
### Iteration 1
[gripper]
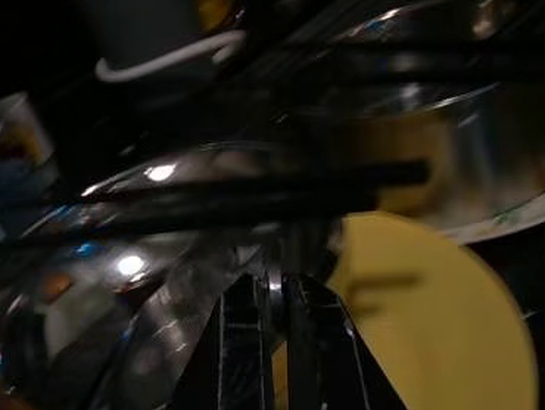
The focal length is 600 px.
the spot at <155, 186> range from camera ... 27.5 centimeters

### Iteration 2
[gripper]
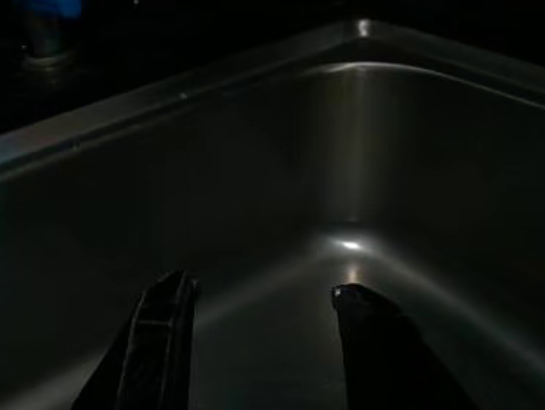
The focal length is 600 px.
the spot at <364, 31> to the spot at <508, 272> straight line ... 22.3 centimeters
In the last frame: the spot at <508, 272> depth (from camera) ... 46.6 centimeters

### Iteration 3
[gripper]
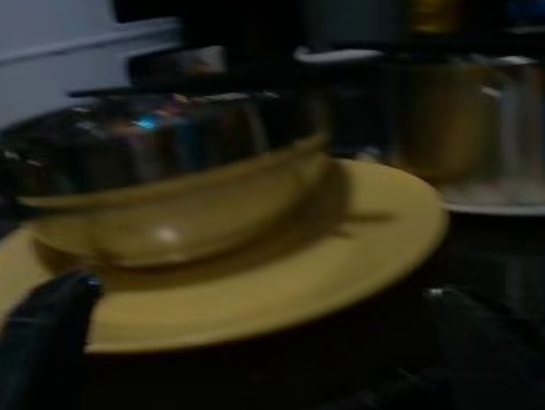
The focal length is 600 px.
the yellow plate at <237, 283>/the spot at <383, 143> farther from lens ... The spot at <383, 143>
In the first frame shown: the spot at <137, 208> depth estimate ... 26.6 centimeters

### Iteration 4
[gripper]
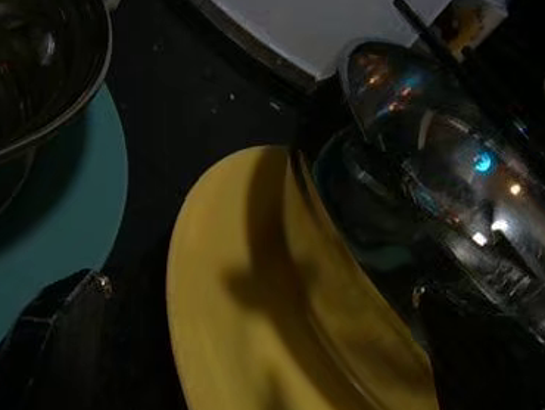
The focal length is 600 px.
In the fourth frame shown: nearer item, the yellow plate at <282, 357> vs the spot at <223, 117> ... The yellow plate at <282, 357>
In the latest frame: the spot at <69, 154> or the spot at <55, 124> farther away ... The spot at <69, 154>
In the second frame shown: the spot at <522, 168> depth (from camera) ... 42.7 centimeters
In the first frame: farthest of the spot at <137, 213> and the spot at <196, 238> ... The spot at <137, 213>
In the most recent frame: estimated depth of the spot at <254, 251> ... 20.1 centimeters
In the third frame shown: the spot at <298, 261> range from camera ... 25.6 centimeters
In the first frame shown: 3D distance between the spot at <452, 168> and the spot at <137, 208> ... 14.4 centimeters
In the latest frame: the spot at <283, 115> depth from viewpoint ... 32.9 centimeters
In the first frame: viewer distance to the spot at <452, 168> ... 27.7 centimeters
